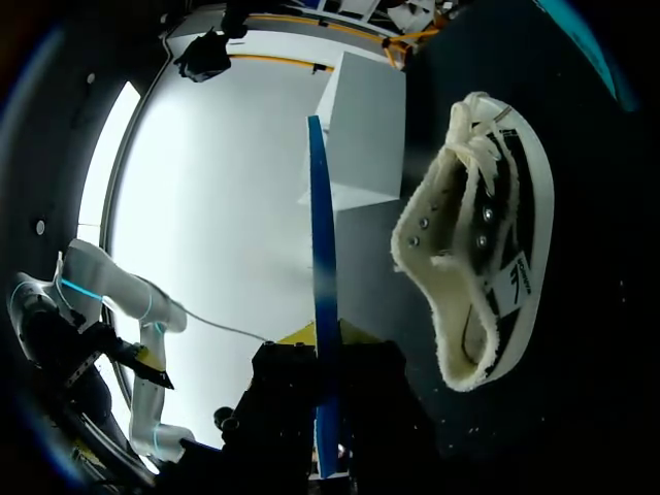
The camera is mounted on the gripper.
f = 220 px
In camera coordinates, the insole at (319,288) has a depth of 83 millimetres.
From where the picture was taken, the laced shoe at (484,267) is about 99 millimetres away.
The distance between the lens and the surface at (159,275) is 1301 millimetres.
From the camera, the surface at (352,292) is more distant than the surface at (374,74) by 194 millimetres.
